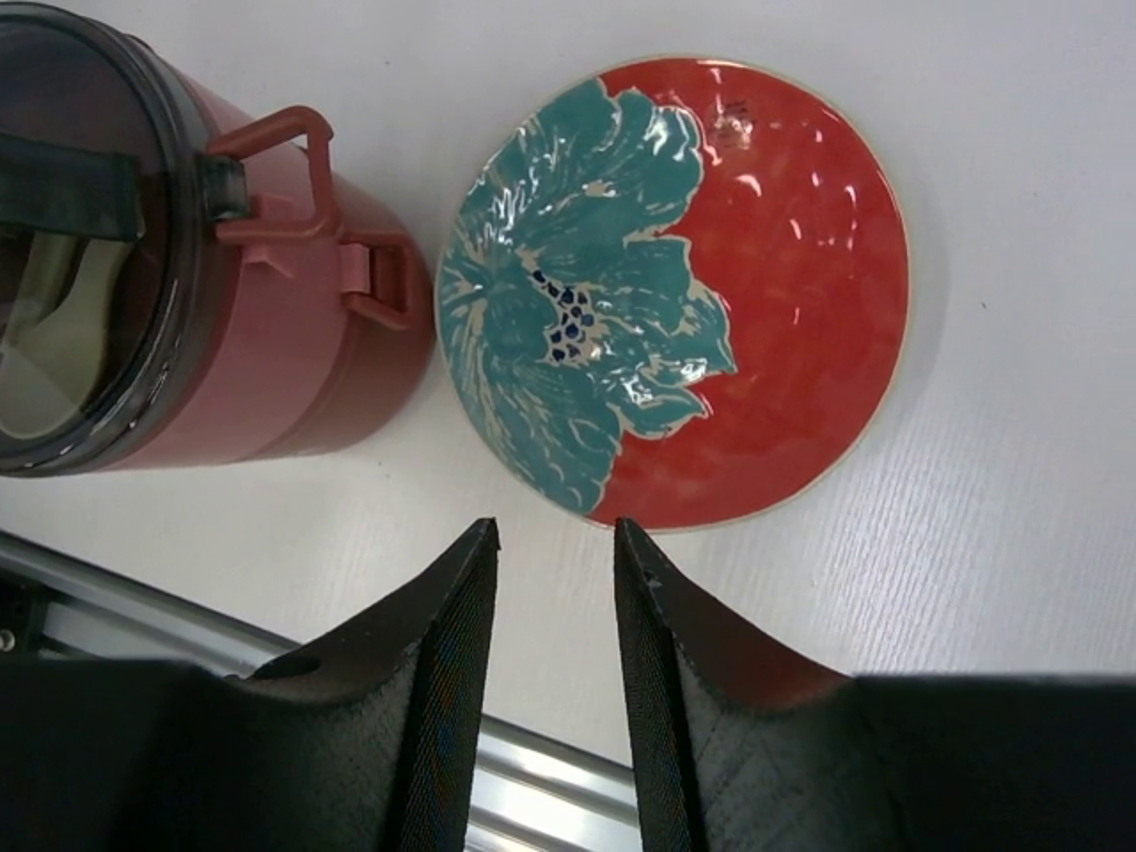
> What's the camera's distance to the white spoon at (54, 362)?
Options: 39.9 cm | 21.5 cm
21.5 cm
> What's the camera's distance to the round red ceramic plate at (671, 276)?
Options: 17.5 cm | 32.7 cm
32.7 cm
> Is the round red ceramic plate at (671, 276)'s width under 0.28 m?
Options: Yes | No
Yes
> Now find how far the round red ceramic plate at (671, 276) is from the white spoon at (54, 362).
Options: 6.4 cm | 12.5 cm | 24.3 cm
24.3 cm
